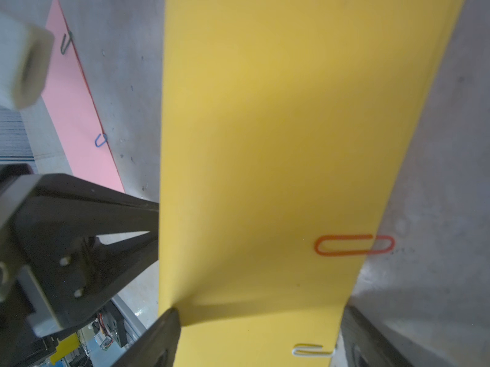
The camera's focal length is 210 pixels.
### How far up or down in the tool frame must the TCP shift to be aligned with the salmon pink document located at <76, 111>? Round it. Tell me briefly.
Move 0.06 m up.

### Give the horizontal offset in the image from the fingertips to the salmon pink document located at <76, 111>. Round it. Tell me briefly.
Roughly 0.20 m left.

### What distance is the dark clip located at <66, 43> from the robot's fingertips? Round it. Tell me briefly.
0.27 m.

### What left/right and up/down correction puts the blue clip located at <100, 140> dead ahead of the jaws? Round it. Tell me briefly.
The move is 0.16 m left and 0.04 m up.

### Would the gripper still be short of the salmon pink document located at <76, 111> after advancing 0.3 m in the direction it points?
Nope

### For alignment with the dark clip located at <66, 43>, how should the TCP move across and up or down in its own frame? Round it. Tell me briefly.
It's 0.18 m left and 0.12 m up.

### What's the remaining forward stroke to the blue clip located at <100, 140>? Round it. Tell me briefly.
Approx. 0.14 m.

